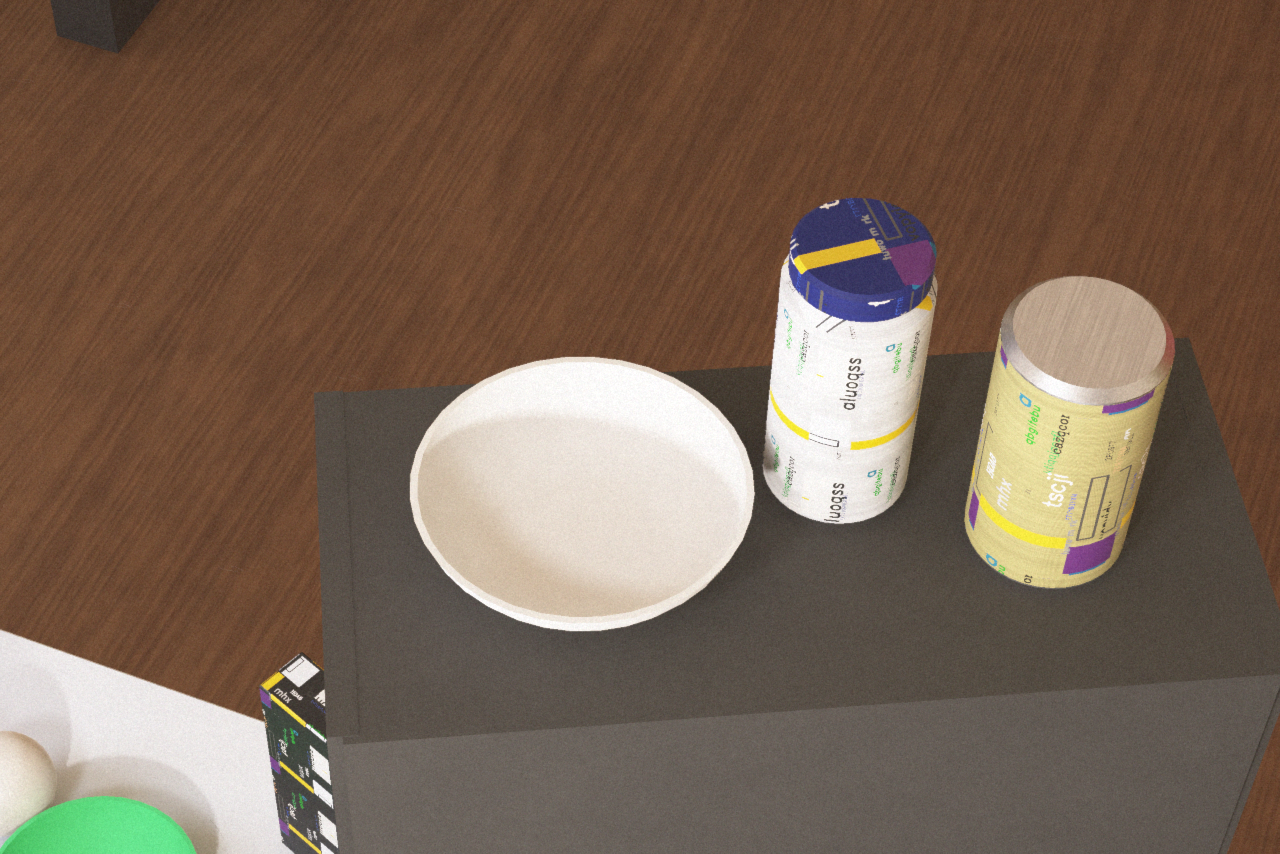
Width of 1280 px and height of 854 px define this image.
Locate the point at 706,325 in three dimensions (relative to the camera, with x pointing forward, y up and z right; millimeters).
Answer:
(2883, 112, 74)

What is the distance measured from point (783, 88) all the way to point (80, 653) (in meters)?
1.12

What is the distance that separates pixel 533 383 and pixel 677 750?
0.17m

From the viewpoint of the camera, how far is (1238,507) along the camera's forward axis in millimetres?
1090

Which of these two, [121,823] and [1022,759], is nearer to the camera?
[1022,759]

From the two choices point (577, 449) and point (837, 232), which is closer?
point (837, 232)

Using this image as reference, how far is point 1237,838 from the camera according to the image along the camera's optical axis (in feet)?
8.10

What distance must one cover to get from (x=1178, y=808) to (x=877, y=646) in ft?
0.55

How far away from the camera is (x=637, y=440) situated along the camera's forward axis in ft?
3.57

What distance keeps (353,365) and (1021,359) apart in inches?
75.09

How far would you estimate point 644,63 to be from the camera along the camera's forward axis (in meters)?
3.16

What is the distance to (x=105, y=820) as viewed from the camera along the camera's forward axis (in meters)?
1.66

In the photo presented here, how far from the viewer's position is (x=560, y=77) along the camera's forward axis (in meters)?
3.14

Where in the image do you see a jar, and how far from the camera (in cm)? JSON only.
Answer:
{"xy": [849, 359], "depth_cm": 99.6}

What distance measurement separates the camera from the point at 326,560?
41.68 inches

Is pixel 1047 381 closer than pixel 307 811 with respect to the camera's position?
Yes

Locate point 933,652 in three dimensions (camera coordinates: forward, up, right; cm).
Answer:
(103.7, -9.0, 11.7)

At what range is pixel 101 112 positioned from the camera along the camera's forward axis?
308.0 cm

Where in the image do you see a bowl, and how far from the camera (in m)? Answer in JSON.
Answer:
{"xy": [581, 492], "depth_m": 1.081}
